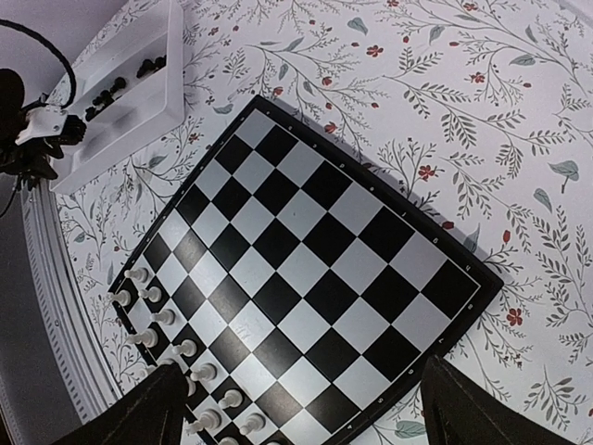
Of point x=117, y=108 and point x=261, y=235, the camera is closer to point x=261, y=235.
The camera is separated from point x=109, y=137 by 0.40 m.
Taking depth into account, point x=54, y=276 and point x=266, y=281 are 0.39 m apart.
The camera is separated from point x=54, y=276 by 0.39 m.
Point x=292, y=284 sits 0.25 m from the camera.
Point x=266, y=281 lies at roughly 0.25 m from the camera.
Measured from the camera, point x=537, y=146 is 0.21 m away.
